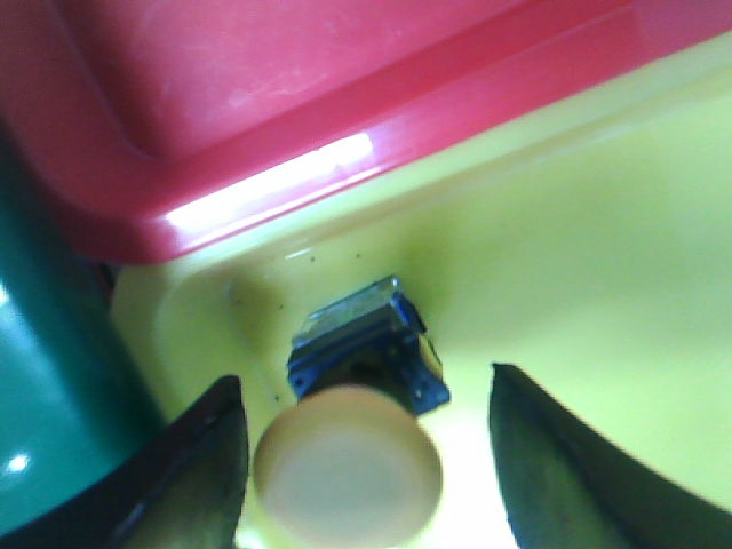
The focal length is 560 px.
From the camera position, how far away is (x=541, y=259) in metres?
0.173

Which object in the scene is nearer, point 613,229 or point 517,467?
point 517,467

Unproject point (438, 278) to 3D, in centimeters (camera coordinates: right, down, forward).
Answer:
(2.4, 0.5, 17.7)

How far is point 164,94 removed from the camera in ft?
0.546

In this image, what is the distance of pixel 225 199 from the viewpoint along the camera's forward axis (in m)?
0.145

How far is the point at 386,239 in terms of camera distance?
17.5 centimetres

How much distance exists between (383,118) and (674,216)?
3.66 inches

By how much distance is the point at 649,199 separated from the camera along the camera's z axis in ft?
0.541

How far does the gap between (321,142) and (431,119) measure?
2.8cm

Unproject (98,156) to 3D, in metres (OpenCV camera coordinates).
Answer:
(-0.071, -0.028, 0.153)

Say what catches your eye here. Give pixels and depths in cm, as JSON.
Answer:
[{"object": "yellow button", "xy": [350, 474], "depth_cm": 10.8}, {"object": "yellow tray", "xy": [594, 217], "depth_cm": 16.8}]

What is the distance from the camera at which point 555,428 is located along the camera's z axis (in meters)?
0.087

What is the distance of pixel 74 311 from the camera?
12.2 cm

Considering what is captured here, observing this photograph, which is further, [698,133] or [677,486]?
[698,133]

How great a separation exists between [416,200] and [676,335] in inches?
3.59

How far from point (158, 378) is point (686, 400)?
161 mm

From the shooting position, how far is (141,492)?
0.073 meters

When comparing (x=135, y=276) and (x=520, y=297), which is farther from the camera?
(x=520, y=297)
